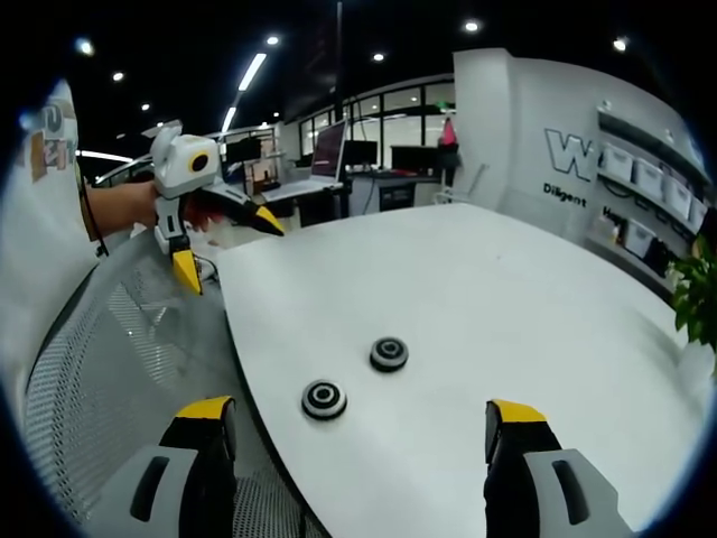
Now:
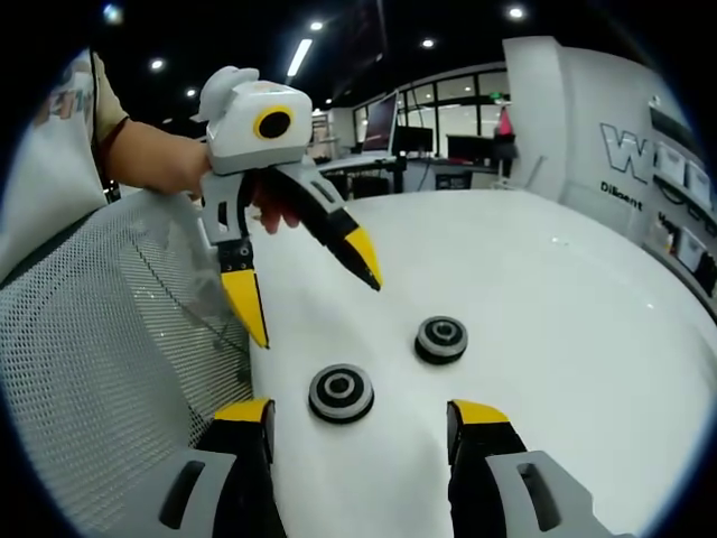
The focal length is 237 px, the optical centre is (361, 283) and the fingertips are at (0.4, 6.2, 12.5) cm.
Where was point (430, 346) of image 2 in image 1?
[380, 360]
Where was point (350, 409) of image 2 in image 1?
[332, 409]
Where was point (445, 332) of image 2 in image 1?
[390, 349]
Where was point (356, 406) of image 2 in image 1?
[336, 406]
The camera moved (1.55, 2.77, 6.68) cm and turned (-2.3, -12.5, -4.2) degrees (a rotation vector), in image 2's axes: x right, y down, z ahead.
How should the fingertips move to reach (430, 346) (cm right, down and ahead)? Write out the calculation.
Same point in image 1: (380, 360)
Lens distortion: small
Without the rotation = (380, 360) rotated by (2.3, 12.5, 4.2) degrees = (428, 356)
Disparity in y = 356 - 346 = 10 px
Pixels from centre = 356 - 283 = 73 px
Depth = (focal length · move down - pixels from centre · move ahead) / disparity = (237 · 2.77 - 73 · 6.68) / 10 = (656.49 - 487.64) / 10 = 168.85 / 10 = 16.9 cm
Right of the camera ≈ 5.2 cm
Down from the camera ≈ 4.7 cm
Offset = (right, down, depth) - fingertips = (5.2, 4.7, 16.9) - (0.4, 6.2, 12.5) = (4.8, -1.5, 4.4) cm
Would closing now pinch that exact spot? no
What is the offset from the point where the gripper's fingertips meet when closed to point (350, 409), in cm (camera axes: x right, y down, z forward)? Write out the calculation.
Same point in image 1: (332, 409)
Lens distortion: too large to triangulate
Depth ≈ 13.0 cm
Right of the camera ≈ -0.7 cm
Down from the camera ≈ 7.7 cm
Offset = (right, down, depth) - fingertips = (-0.7, 7.7, 13.0) - (0.4, 6.2, 12.5) = (-1.1, 1.5, 0.5) cm
Would closing now pinch that exact spot? maybe
